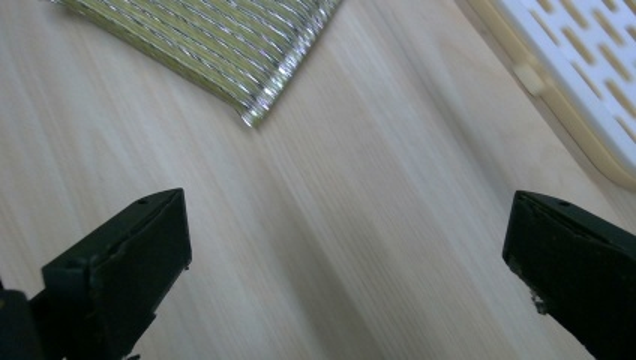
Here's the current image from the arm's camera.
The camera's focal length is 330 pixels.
Depth estimate for point (201, 188), please. -> Approx. 156 millimeters
Roughly how far is point (218, 146) from point (201, 188) in the actual scene? -> Approx. 22 millimeters
what is distance of point (288, 194) to the camera -> Approx. 156 millimeters
